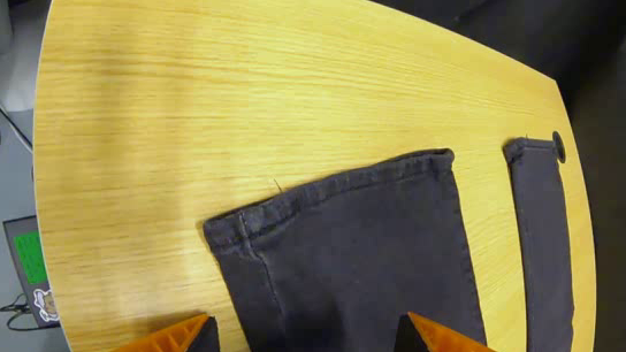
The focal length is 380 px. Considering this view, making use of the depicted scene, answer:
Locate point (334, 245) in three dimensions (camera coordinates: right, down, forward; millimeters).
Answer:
(12, 43, 198)

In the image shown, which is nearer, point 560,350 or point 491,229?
point 491,229

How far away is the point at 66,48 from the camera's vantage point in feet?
0.450

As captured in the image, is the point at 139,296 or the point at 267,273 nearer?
the point at 139,296

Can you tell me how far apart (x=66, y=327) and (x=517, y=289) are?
0.374 metres

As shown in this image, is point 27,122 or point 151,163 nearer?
point 151,163

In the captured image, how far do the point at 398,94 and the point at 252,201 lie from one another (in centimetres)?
15.3

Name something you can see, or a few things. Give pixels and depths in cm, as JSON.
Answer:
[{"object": "wooden table", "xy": [184, 92], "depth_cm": 17.1}]

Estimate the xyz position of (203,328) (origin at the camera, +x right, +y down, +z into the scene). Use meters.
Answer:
(-0.044, 0.068, 0.130)

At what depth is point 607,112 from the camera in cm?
49.5

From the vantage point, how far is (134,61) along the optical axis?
6.21 inches

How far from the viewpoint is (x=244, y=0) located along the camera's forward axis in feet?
0.672

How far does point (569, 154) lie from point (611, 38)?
0.876 ft

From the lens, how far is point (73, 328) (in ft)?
0.384

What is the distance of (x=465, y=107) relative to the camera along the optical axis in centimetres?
32.0

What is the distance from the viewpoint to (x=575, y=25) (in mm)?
505

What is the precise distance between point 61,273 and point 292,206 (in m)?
0.117

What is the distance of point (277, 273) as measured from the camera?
0.576 feet
